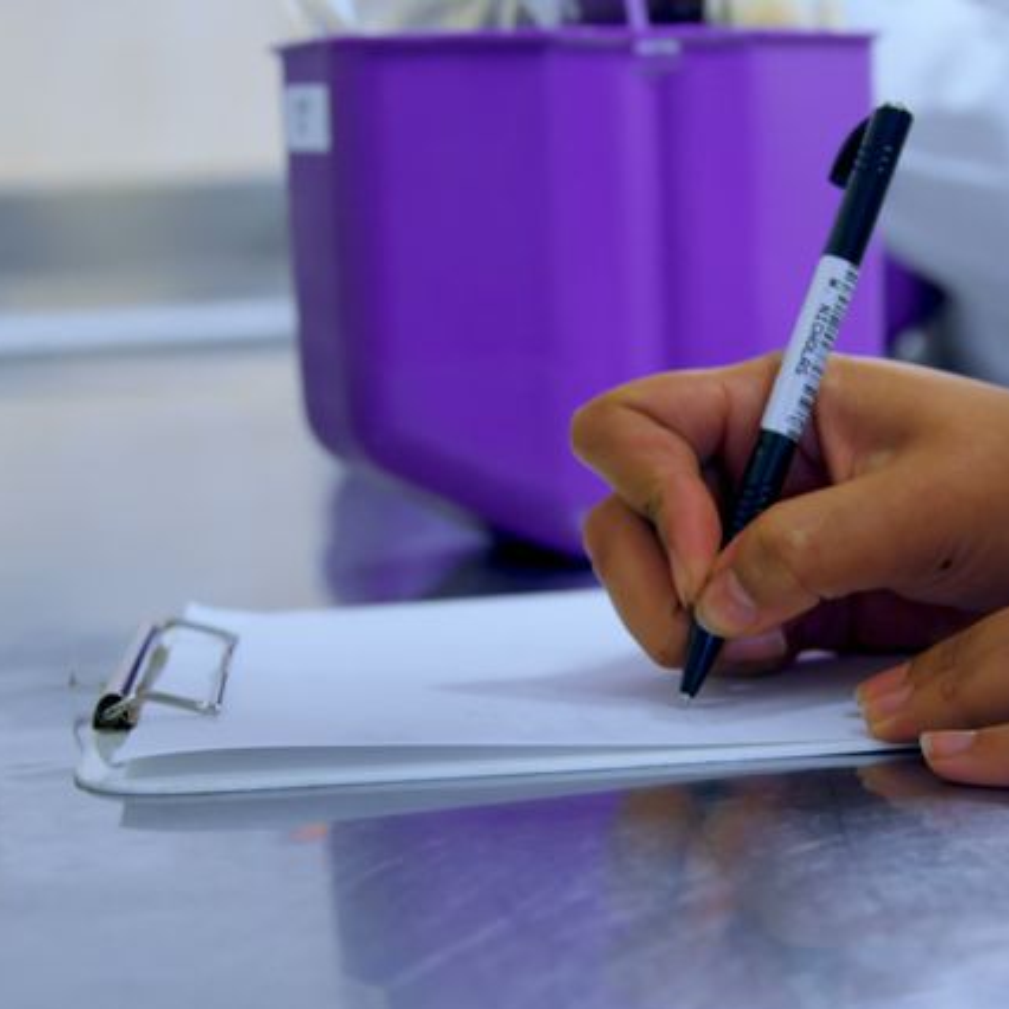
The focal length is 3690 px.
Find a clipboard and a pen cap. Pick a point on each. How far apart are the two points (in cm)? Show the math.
Clipboard: at (434, 707), depth ≈ 83.4 cm
Pen cap: at (868, 178), depth ≈ 87.9 cm
Difference in the image plane ≈ 15.9 cm
Depth difference = 87.9 − 83.4 = 4.5 cm
Distance = √(difference in the image plane² + depth difference²) = √(15.9² + 4.5²) = 16.5 cm
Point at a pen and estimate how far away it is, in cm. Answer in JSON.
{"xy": [811, 344], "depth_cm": 86.4}
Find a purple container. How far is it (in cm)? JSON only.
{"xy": [550, 233], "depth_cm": 105.7}
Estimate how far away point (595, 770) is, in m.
0.80
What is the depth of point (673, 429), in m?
0.88
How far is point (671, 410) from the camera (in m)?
0.88
